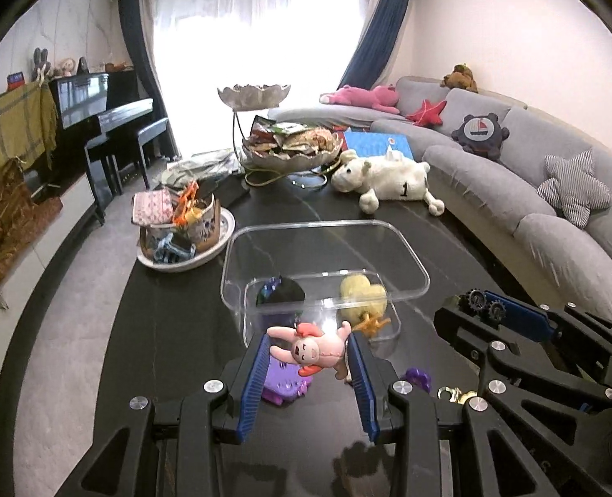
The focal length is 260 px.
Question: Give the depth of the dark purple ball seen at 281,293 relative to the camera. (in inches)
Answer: 11.9 in

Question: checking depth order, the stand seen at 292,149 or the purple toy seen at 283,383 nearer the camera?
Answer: the purple toy

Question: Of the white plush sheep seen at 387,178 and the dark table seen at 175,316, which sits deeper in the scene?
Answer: the white plush sheep

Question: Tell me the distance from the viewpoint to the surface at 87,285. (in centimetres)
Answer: 92.4 cm

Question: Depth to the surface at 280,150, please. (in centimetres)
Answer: 63.1 cm

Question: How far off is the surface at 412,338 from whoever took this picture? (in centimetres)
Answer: 31.6 cm

